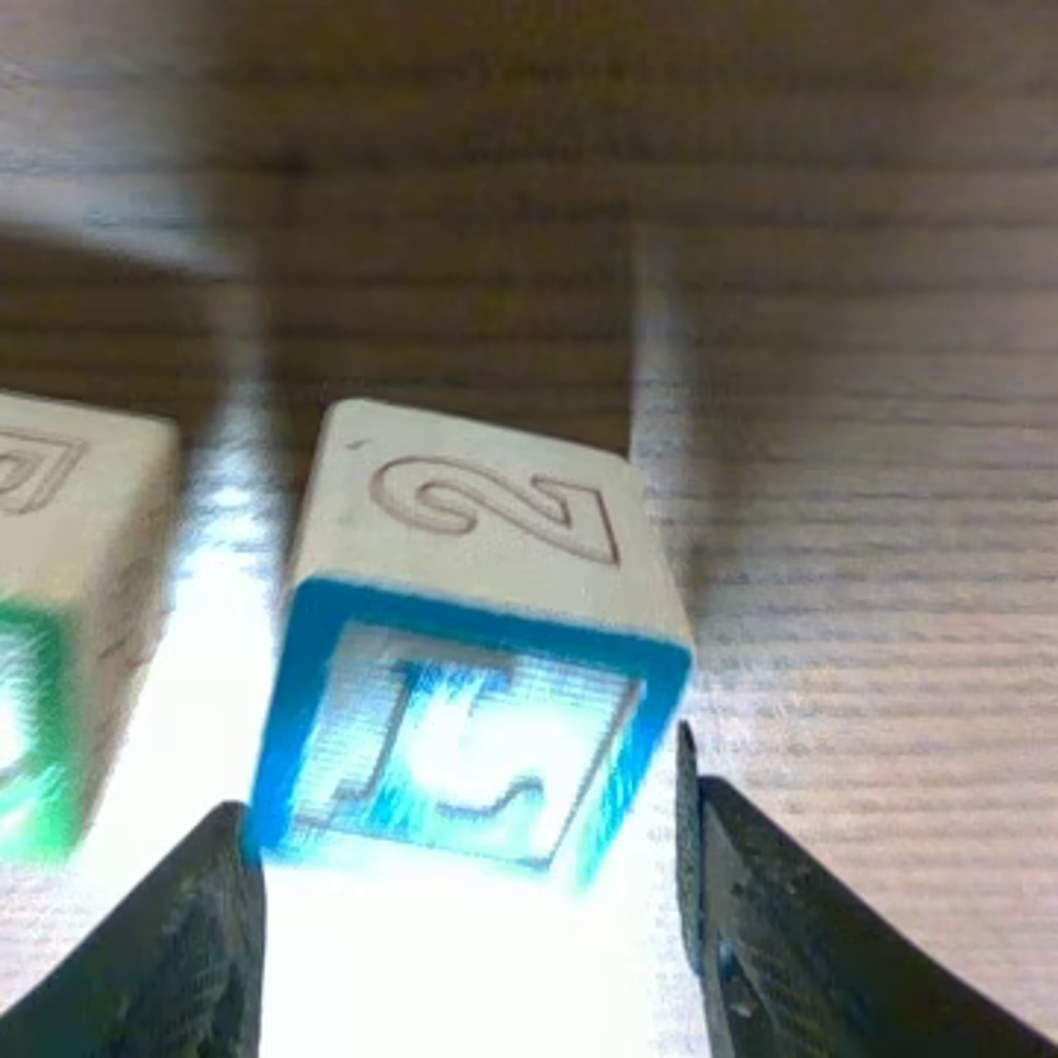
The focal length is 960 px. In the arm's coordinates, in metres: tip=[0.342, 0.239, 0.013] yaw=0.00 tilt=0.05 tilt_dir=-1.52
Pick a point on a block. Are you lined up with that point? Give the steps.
Block: at (489, 642)
Going straight down, the gripper lands at: (448, 732)
Offset right in the image ~ 0.003 m
Offset up in the image ~ 0.035 m
Image right, in the arm's axes = (cos(yaw), sin(yaw)) = (cos(0.00), sin(0.00)) = (1.000, 0.000)
Image up, in the arm's axes = (-sin(yaw), cos(yaw)) = (0.000, 1.000)
Move = offset right * image right + offset up * image up = 0.003 * (1.000, 0.000) + 0.035 * (0.000, 1.000) = (0.003, 0.035) m
Goal = tip + move = (0.342, 0.239) + (0.003, 0.035) = (0.345, 0.274) m
Distance to move = sqrt(0.003**2 + 0.035**2) = 0.035 m
Lined up (within 0.02 m)? 0.035 >= 0.02, so no
